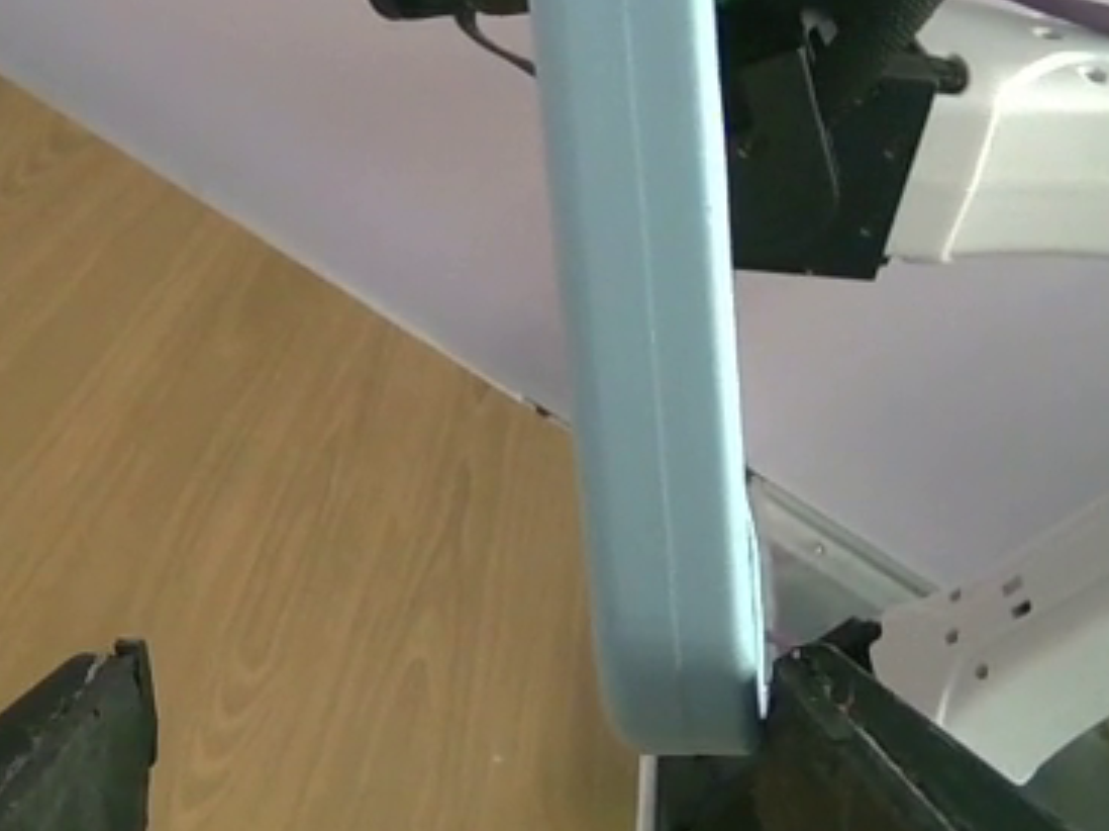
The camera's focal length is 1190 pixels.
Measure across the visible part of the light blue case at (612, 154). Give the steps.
Real size ≈ 1.2 cm
Endpoints: (549, 160), (721, 144)
Size in pixels = √((721 − 549)² + (160 − 144)²) = 173 px
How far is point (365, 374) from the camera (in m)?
0.663
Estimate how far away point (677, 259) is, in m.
0.081
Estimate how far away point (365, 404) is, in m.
0.644
